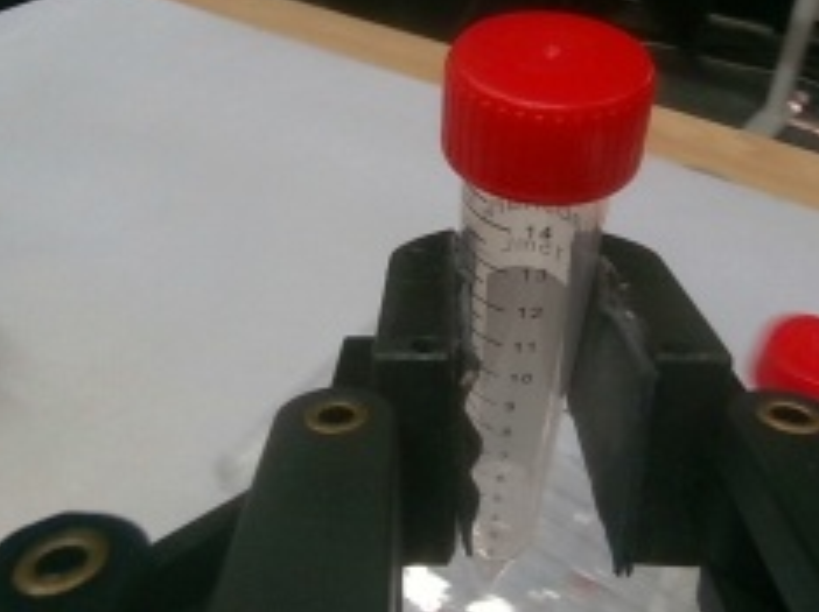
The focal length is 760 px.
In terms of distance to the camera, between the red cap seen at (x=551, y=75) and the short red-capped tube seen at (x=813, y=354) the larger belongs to the short red-capped tube.
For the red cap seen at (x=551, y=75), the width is 0.7 in.
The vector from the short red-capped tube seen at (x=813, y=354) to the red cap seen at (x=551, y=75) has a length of 4.3 in.
